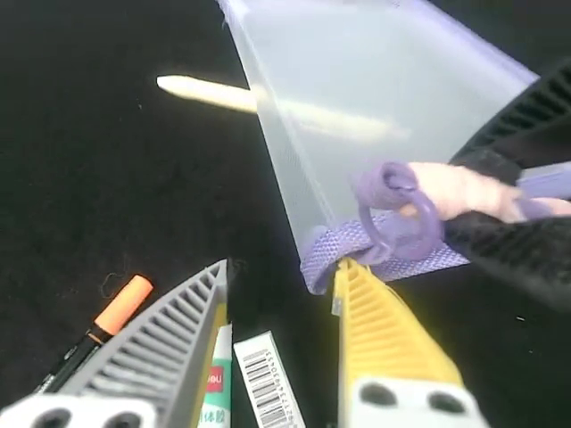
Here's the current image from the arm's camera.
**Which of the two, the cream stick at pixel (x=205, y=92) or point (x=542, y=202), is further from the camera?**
cream stick at pixel (x=205, y=92)

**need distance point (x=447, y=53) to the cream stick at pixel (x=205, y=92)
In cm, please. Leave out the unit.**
15.3

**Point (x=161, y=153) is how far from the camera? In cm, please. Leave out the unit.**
22.7

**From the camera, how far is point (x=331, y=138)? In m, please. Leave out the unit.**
0.226

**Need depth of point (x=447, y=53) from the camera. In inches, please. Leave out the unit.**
10.1

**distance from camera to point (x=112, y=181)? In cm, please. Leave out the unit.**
21.9

